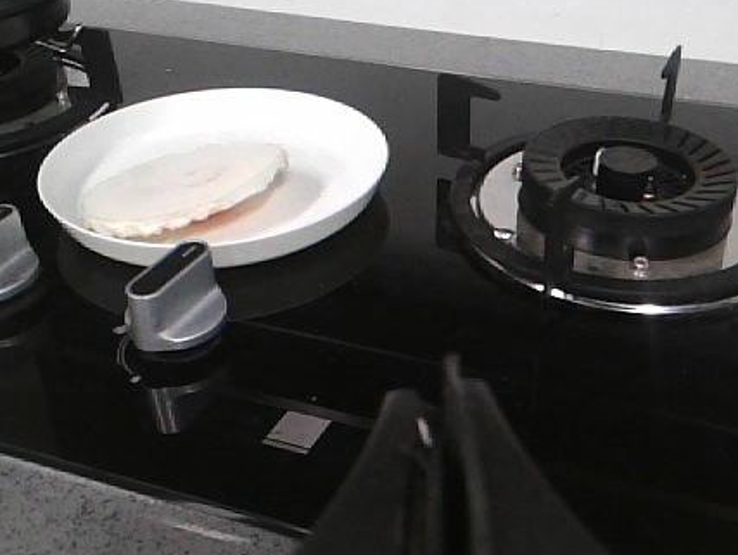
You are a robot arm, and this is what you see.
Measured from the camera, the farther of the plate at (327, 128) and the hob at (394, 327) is the plate.
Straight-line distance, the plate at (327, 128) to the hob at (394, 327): 179 mm.
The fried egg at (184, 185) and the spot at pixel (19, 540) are 192 mm apart.
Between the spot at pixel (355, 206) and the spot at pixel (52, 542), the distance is 205 mm.
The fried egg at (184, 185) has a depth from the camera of 436 mm.
